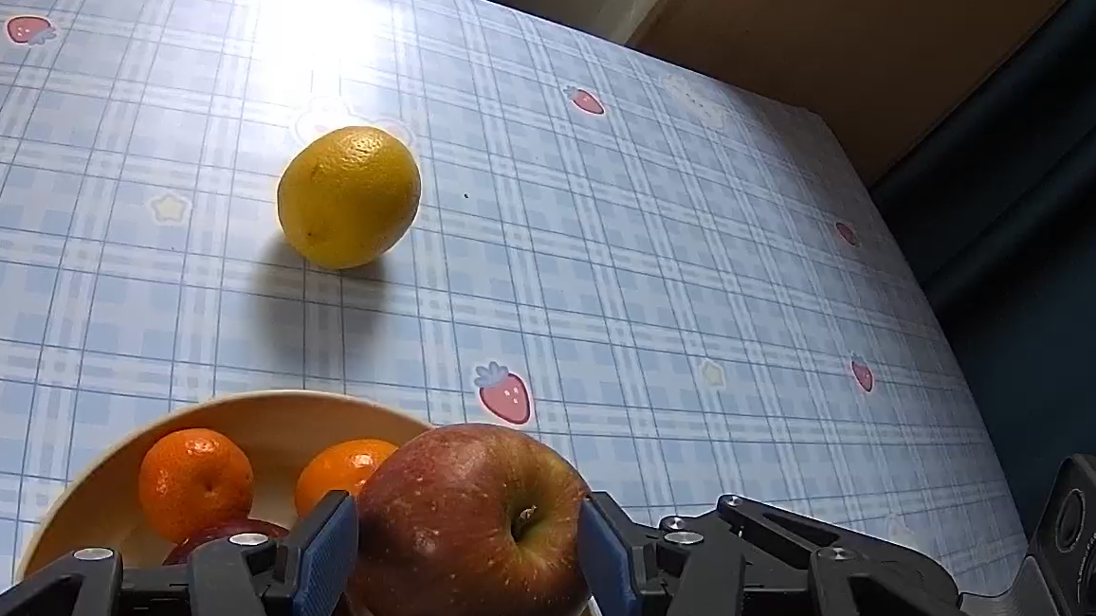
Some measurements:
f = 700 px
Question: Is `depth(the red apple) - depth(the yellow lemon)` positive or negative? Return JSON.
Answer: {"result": "negative"}

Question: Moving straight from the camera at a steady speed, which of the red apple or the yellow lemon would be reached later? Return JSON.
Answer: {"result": "the yellow lemon"}

